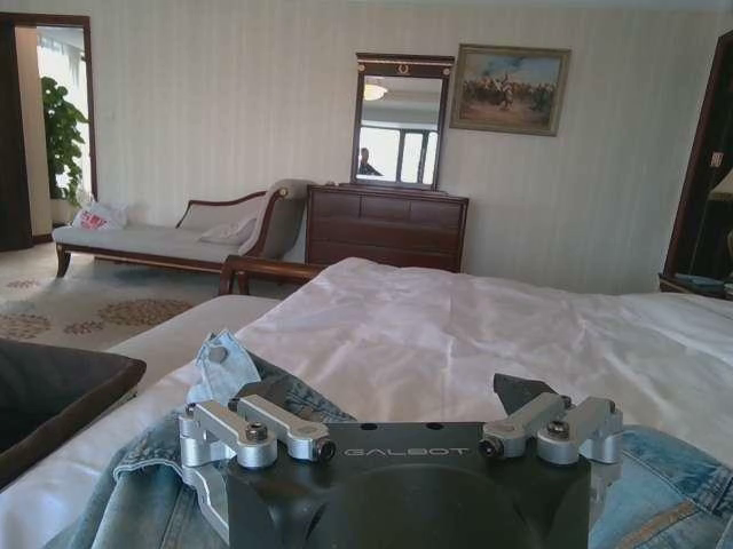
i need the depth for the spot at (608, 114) 127.2 inches
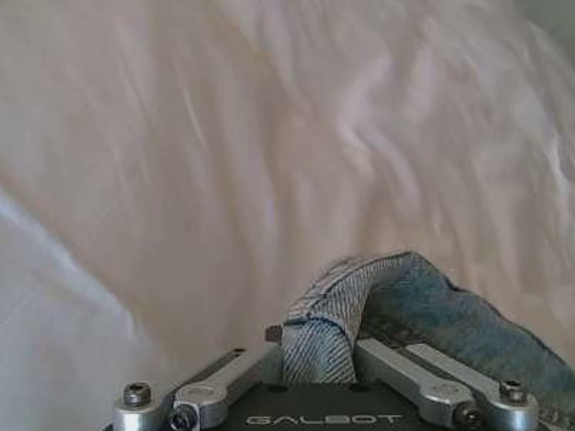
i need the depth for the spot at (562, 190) 24.3 inches
